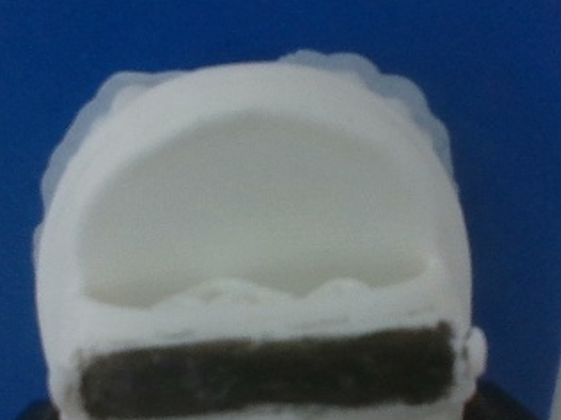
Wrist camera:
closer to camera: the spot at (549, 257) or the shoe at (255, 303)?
the shoe at (255, 303)
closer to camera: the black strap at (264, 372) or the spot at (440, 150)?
the black strap at (264, 372)
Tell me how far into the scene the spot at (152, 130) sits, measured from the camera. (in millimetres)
around 98 mm
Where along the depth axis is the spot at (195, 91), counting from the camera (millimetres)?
around 99 mm
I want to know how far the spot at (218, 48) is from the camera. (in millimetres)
around 109 mm
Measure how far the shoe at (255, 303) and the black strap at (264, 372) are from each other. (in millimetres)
around 8 mm
